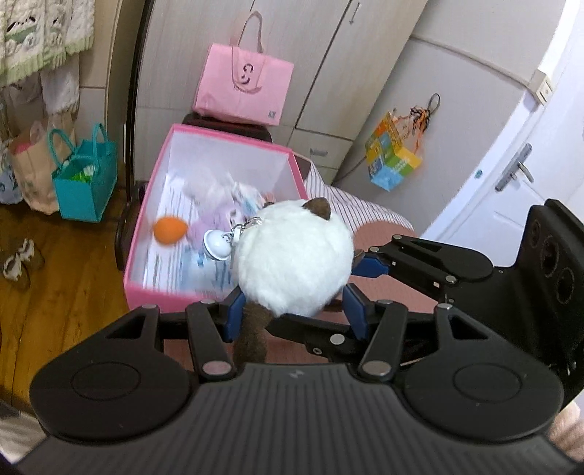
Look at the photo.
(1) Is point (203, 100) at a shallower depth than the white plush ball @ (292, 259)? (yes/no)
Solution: No
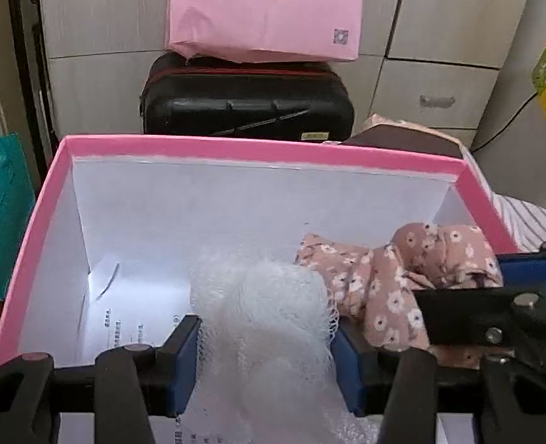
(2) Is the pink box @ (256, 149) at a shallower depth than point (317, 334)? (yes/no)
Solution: No
